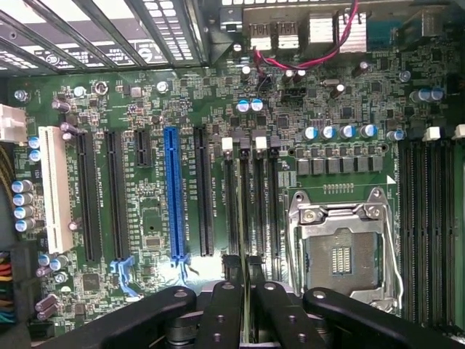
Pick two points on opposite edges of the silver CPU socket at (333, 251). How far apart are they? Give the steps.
Actual size ≈ 7.6 cm
Opposite edges: (286, 253), (394, 249)
Size in pixels = √((394 − 286)² + (253 − 249)²) = 108 px
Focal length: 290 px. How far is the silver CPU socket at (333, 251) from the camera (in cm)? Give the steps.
Distance = focal length × actual size ÷ size in pixels = 290 × 7.6 ÷ 108 = 20.4 cm
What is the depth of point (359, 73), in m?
0.20
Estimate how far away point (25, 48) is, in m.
0.16
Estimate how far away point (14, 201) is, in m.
0.20
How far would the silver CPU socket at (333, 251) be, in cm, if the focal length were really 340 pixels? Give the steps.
Distance = focal length × actual size ÷ size in pixels = 340 × 7.6 ÷ 108 = 23.9 cm
